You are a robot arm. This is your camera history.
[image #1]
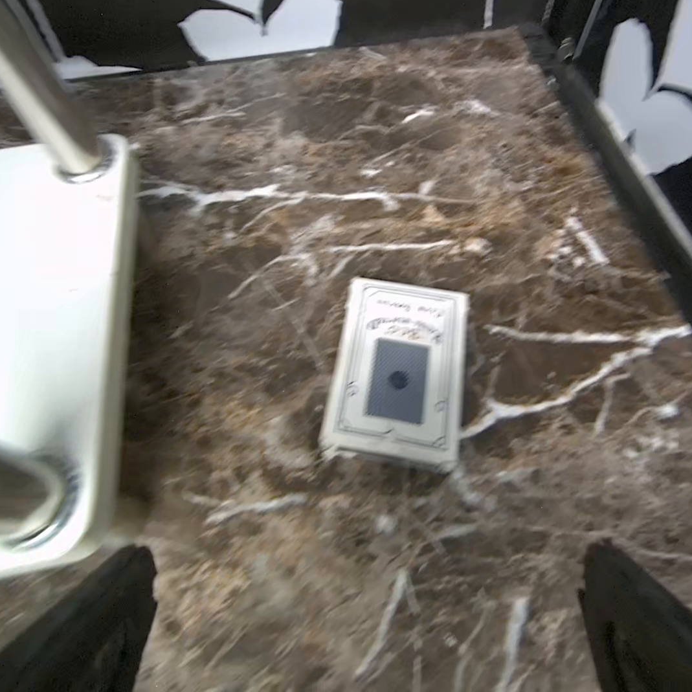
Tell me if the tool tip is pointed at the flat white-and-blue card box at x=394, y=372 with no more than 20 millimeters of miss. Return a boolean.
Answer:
false
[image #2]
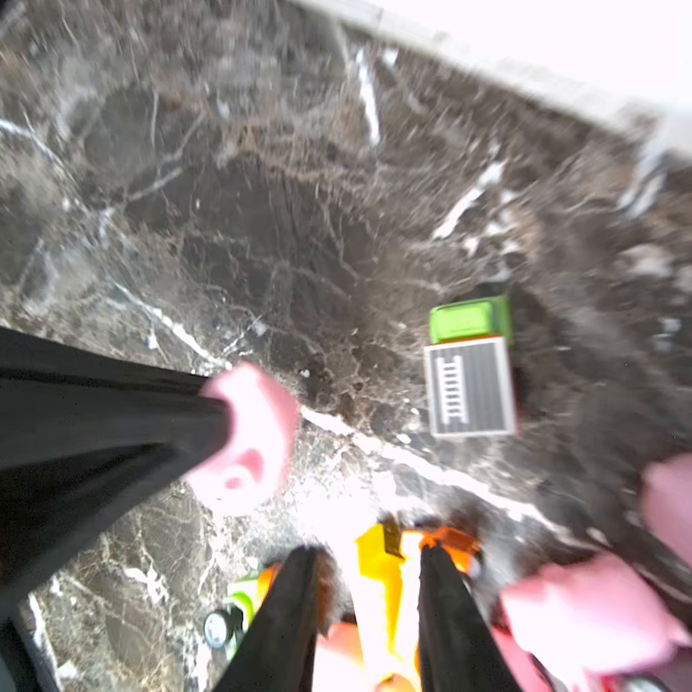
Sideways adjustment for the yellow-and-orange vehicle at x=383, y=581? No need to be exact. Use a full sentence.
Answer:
I need to move sideways to line up with the yellow-and-orange vehicle at x=383, y=581, and the move is 7 millimeters right.
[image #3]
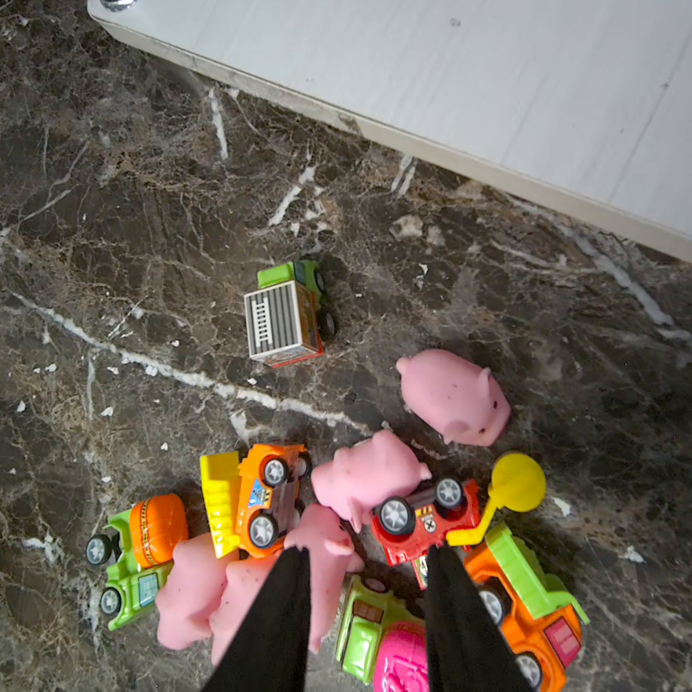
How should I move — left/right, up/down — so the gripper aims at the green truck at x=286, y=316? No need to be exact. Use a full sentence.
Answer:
The lateral and vertical move bringing the gripper in line with the green truck at x=286, y=316 is 34 millimeters left and 1 millimeter up.
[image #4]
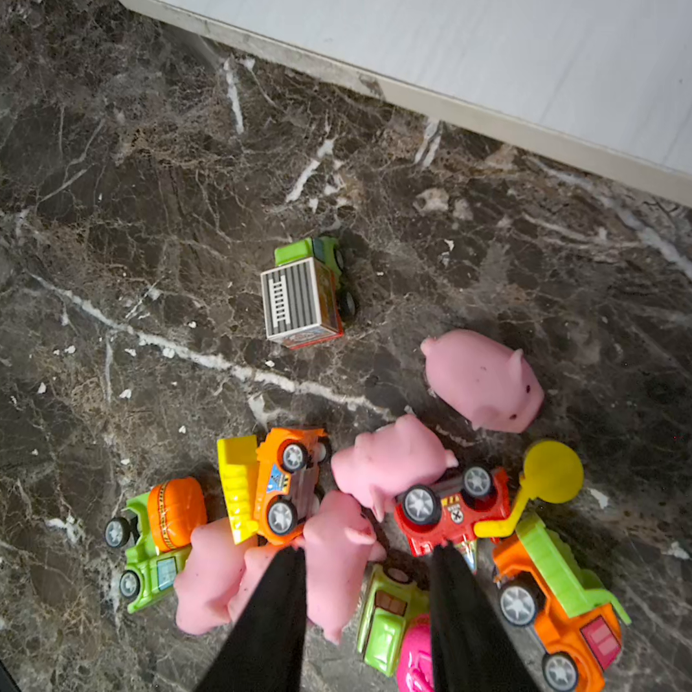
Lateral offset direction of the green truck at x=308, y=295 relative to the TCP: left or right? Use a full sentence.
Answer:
In the photo, the green truck at x=308, y=295 is found to the left of the gripper.
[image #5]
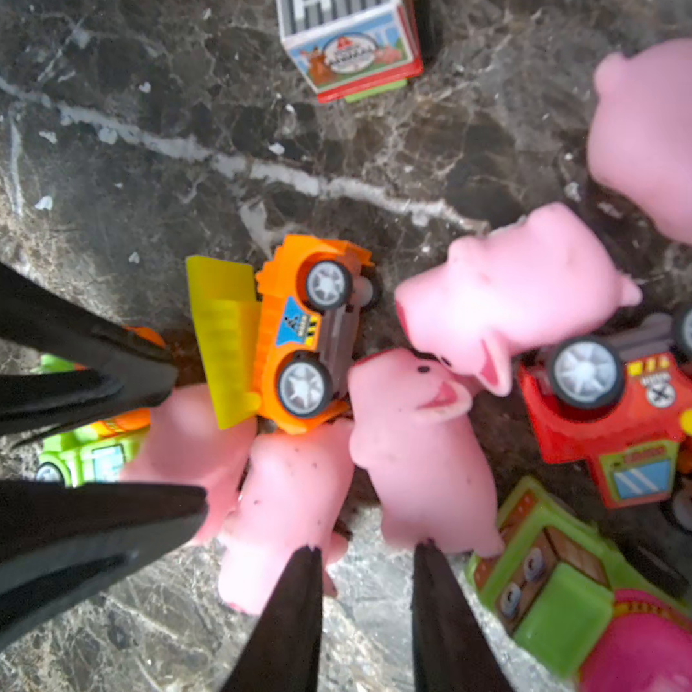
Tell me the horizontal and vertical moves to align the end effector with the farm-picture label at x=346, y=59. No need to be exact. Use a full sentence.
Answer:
To center the farm-picture label at x=346, y=59 on the tool axis, the gripper moves 4 millimeters left and 92 millimeters up.
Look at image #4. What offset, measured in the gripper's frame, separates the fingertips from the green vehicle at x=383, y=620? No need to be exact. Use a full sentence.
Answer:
The gripper-frame move from the fingertips to the green vehicle at x=383, y=620 is 8 millimeters right, 79 millimeters down and 34 millimeters forward.
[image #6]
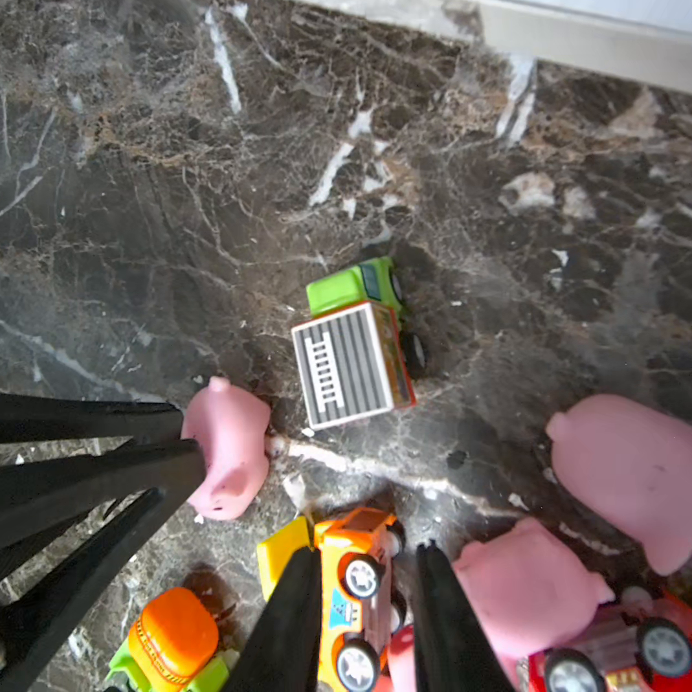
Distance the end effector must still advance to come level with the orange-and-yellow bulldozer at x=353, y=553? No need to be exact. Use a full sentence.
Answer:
The axial distance from the jaws to the orange-and-yellow bulldozer at x=353, y=553 is 24 millimeters.
